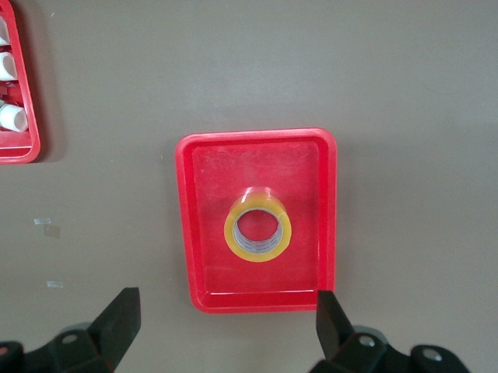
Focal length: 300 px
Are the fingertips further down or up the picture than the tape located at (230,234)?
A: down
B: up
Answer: A
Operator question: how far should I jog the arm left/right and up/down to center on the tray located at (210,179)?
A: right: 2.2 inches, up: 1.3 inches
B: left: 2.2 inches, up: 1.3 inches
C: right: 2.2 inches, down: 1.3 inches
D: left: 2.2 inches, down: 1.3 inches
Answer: B
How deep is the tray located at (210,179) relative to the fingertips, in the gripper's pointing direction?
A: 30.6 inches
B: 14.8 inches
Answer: B
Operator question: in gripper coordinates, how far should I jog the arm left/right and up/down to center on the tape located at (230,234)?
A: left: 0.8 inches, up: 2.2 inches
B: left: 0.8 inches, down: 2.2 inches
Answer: B
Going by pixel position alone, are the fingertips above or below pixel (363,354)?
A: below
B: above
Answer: B
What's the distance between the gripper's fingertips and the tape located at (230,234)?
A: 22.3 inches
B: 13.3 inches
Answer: B
